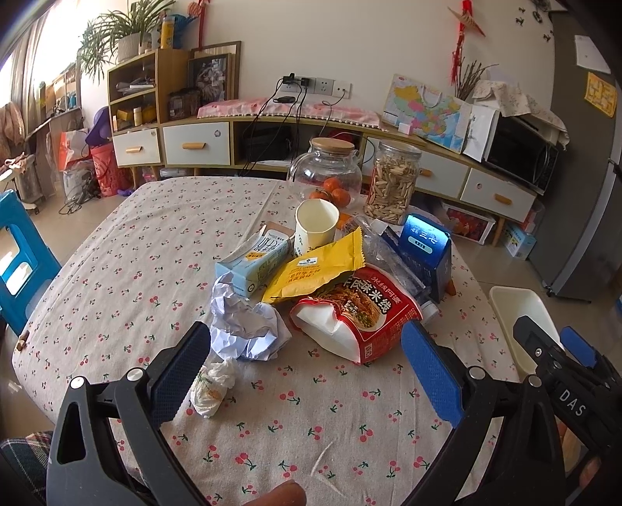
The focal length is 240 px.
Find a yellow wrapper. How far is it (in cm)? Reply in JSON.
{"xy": [299, 278], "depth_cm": 24.4}
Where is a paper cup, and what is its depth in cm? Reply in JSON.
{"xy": [316, 215], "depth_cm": 29.9}
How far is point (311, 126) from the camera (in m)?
0.939
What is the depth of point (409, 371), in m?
0.221
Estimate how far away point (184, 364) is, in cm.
7.9
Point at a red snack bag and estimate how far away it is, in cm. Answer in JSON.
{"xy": [355, 318], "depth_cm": 20.4}
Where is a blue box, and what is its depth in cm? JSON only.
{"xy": [424, 245], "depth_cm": 23.0}
